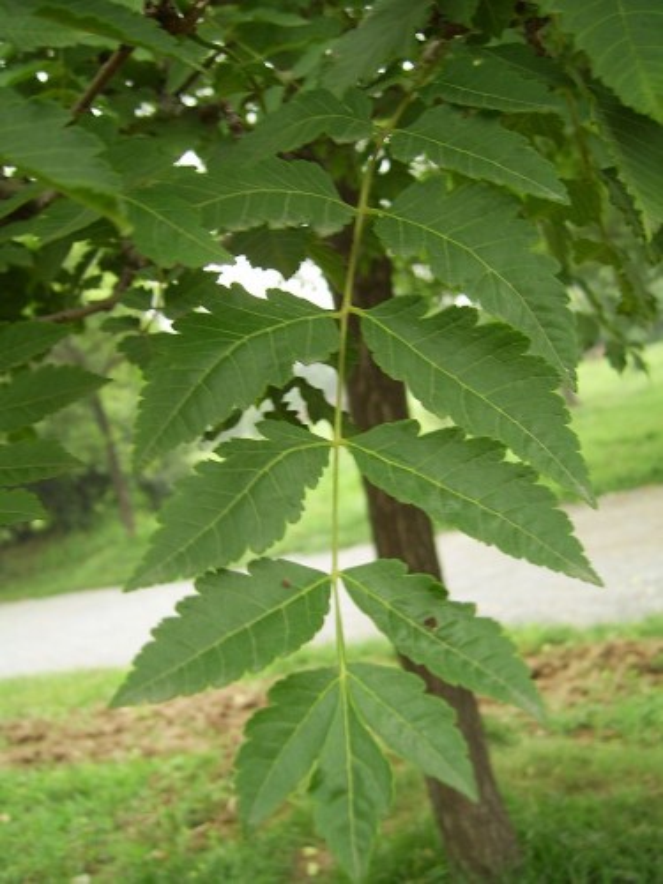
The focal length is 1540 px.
depth reading for the small branch in background @ column 96, row 304: 151 cm.
distance from camera to the tree branch @ column 101, row 80: 116 cm.
distance camera to the surface at column 243, row 375: 109 cm.
distance camera to the surface at column 345, row 690: 103 cm.
measured depth of the surface at column 223, row 524: 104 cm.
the surface at column 182, row 350 depth estimate: 109 cm.
